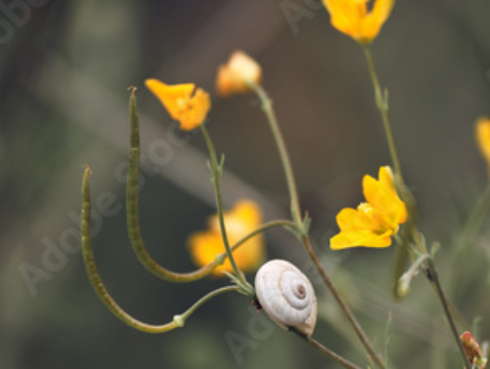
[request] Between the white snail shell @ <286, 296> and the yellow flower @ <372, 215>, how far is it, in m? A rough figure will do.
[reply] 0.02 meters.
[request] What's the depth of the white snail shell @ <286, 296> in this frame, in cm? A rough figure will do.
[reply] 17 centimeters.
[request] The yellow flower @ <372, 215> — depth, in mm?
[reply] 183 millimeters.
